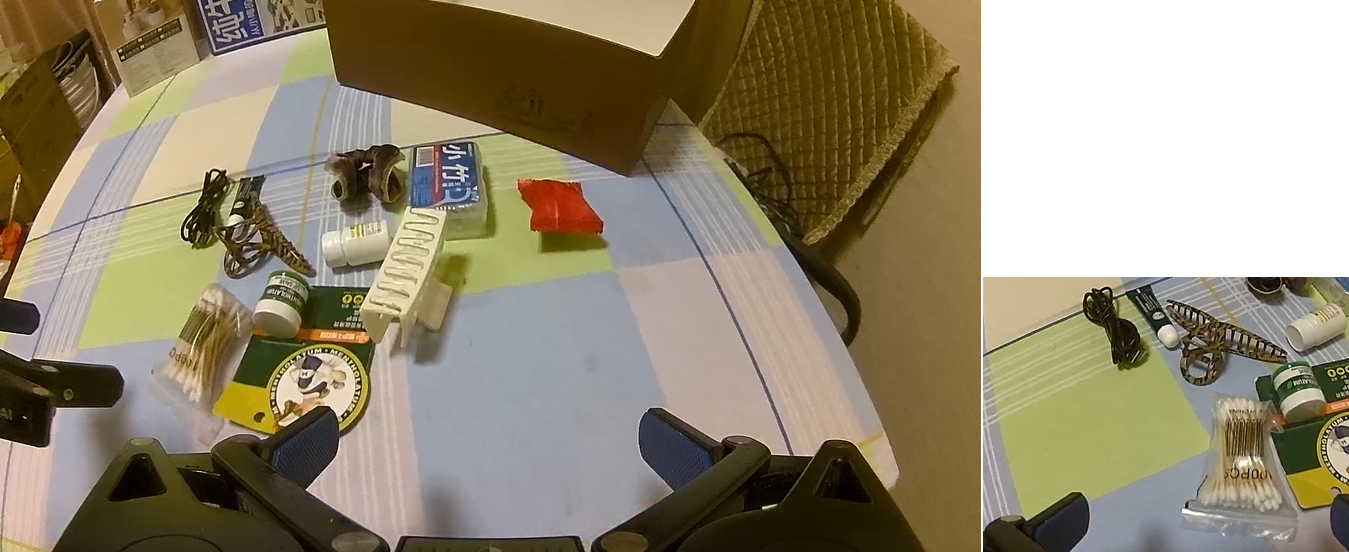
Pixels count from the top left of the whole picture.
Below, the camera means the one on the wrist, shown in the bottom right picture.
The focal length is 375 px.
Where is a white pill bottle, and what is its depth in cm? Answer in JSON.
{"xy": [1315, 325], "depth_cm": 28.8}
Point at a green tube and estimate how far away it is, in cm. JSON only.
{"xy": [1152, 313], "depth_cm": 31.7}
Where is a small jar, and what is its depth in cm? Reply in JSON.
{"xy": [1300, 392], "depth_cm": 25.2}
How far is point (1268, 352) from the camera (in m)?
0.30
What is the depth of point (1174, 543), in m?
0.24
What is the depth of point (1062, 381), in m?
0.30
